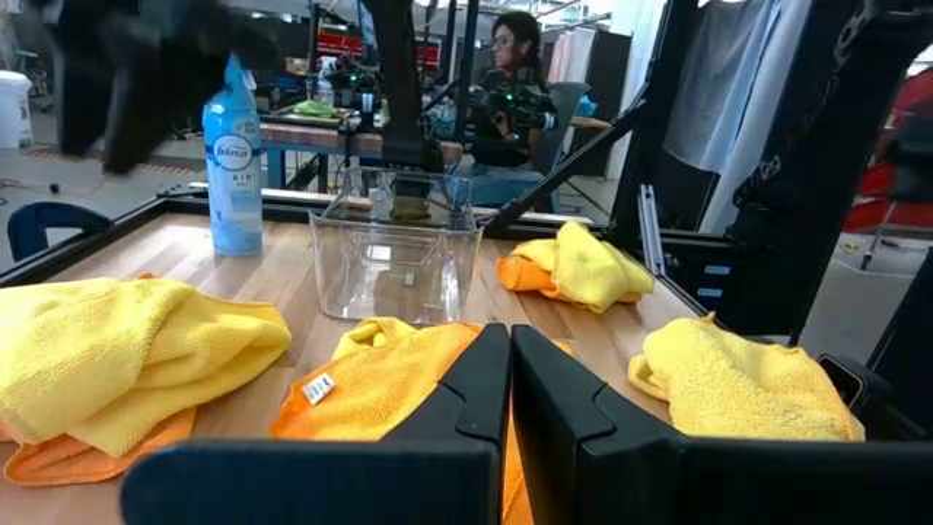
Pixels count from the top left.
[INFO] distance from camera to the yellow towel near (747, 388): 32 centimetres.
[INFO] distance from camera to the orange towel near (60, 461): 27 centimetres.
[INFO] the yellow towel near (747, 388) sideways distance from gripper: Right: 18 centimetres.
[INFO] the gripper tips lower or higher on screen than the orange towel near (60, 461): Higher.
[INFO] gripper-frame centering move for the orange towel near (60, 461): Left: 25 centimetres / down: 15 centimetres.
